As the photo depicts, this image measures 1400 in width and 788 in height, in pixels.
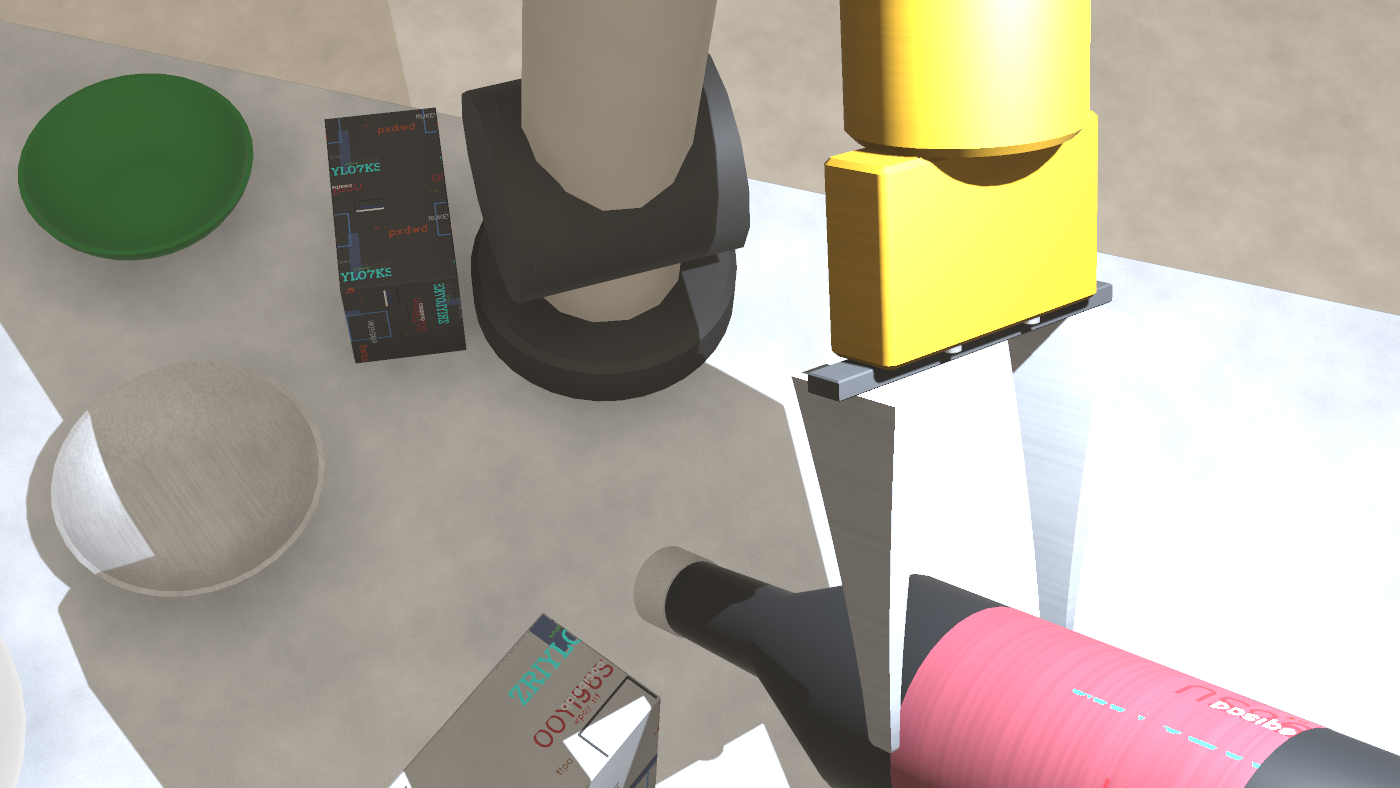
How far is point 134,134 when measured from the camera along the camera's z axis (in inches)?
43.19

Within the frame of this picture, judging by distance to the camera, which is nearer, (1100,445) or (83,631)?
(1100,445)

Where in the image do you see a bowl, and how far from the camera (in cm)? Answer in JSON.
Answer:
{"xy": [136, 166], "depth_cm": 109.0}

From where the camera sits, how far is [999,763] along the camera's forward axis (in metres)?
0.54

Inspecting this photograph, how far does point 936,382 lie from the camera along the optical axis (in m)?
1.04

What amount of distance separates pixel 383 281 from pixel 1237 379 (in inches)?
18.26

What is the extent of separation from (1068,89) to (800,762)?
491mm

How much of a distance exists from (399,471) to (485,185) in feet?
0.52

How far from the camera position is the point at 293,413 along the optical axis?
0.99 m

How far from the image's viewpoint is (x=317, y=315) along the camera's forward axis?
1.05 meters

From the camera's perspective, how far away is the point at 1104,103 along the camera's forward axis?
220.9 centimetres

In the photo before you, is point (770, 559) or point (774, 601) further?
point (770, 559)

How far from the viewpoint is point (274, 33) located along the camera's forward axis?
221.5 centimetres

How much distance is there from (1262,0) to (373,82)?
1062mm

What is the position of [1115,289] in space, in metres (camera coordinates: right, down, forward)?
(0.234, -0.059, 1.077)

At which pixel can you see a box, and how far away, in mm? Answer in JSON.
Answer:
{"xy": [394, 235], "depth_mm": 991}

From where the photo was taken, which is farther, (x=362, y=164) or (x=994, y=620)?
(x=362, y=164)

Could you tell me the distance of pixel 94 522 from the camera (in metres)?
0.96

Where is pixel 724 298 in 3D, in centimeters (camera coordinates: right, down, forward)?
(1.3, -5.1, 102.2)
